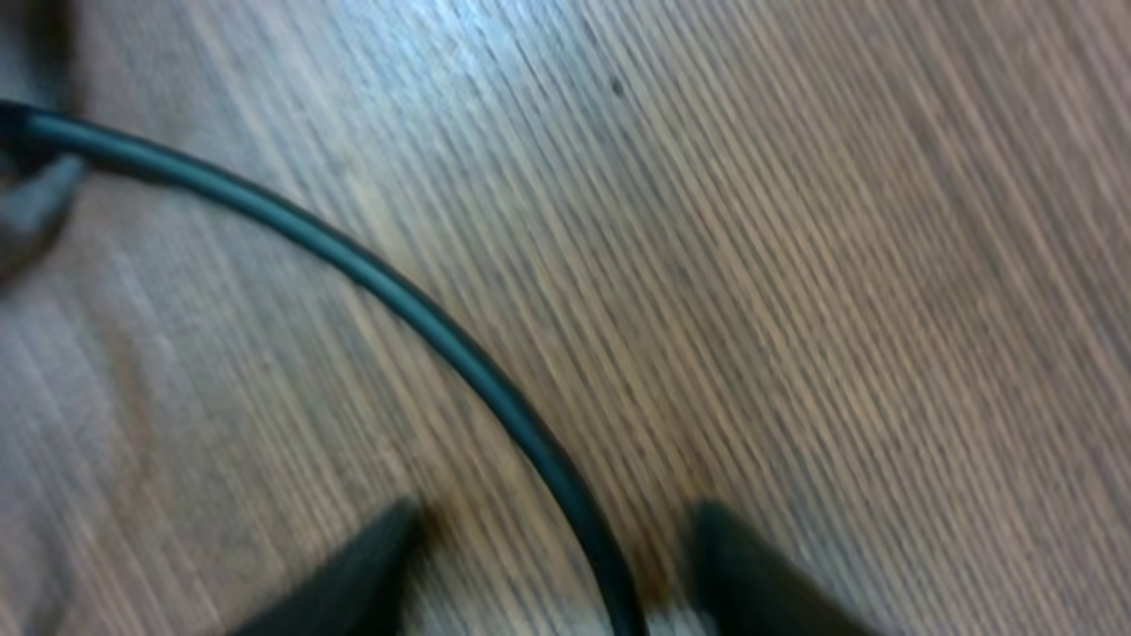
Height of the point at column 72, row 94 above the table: 0 millimeters.
